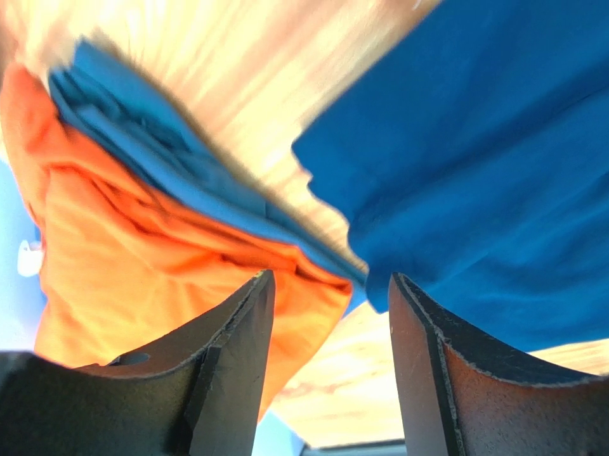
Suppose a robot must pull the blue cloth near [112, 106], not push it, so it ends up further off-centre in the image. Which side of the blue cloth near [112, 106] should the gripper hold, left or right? left
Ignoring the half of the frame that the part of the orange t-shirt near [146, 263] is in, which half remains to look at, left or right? right
